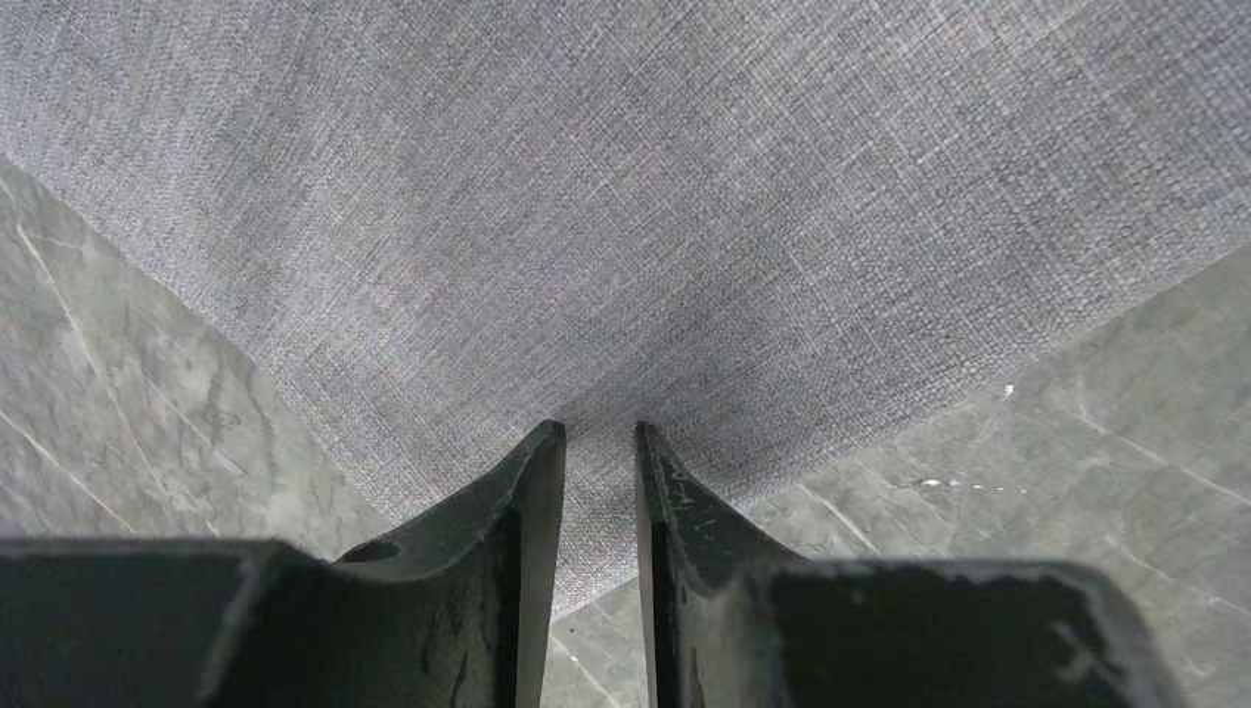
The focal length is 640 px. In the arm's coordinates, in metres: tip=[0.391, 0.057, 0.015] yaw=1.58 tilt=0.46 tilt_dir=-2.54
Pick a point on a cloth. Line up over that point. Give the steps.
Cloth: at (732, 220)
Spot straight below the gripper: (601, 426)
Gap right in the image ≈ 0.026 m
Gap up in the image ≈ 0.052 m
Image right, in the arm's axes = (cos(yaw), sin(yaw)) = (cos(1.58), sin(1.58)) = (-0.009, 1.000)
Image up, in the arm's axes = (-sin(yaw), cos(yaw)) = (-1.000, -0.009)
Move = gap right * image right + gap up * image up = 0.026 * (-0.009, 1.000) + 0.052 * (-1.000, -0.009) = (-0.052, 0.026) m
New position = tip + move = (0.391, 0.057) + (-0.052, 0.026) = (0.339, 0.083) m
Distance to move = sqrt((-0.052)^2 + 0.026^2) = 0.058 m
Lined up to begin with (within 0.02 m)? 0.058 >= 0.02, so no
